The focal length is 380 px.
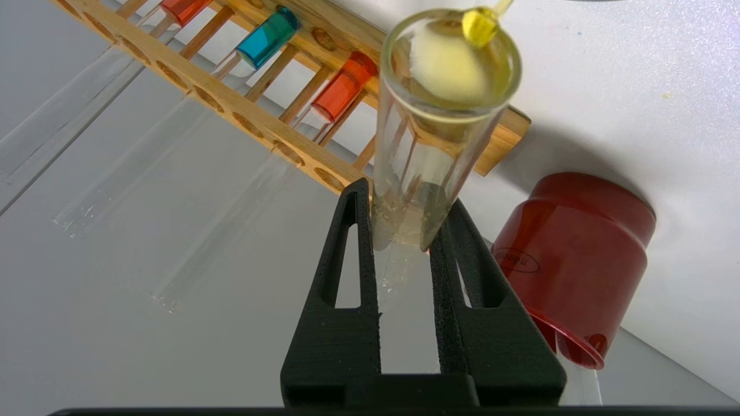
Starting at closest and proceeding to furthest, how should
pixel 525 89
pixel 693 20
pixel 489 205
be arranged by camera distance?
pixel 693 20 → pixel 525 89 → pixel 489 205

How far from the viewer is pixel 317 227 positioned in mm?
418

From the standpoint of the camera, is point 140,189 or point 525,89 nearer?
point 525,89

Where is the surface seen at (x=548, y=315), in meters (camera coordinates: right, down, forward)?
(0.088, 0.053, 0.186)

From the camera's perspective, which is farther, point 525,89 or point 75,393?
point 75,393

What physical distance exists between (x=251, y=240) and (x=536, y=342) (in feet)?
1.24

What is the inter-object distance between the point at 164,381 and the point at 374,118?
33.9 centimetres

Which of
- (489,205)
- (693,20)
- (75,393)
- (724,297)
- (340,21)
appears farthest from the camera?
(75,393)

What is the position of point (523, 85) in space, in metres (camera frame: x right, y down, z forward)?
(0.078, -0.063, 0.191)

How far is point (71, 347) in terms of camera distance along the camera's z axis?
15.22 inches

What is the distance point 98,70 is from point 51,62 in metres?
0.32

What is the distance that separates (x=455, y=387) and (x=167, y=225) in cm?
42.6

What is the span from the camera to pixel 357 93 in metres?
0.23

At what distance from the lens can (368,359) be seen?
0.07 m

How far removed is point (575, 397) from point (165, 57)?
0.954 ft

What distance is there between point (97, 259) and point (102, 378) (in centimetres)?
12.3

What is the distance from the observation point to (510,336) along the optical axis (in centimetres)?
7.5

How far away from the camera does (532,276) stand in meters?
0.20

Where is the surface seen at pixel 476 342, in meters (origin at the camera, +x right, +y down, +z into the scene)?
(0.021, 0.026, 0.074)

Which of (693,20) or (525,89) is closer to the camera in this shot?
(693,20)

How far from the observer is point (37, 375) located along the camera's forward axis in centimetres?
38.1

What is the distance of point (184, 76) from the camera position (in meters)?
0.21

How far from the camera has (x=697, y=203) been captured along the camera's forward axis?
19.0 centimetres
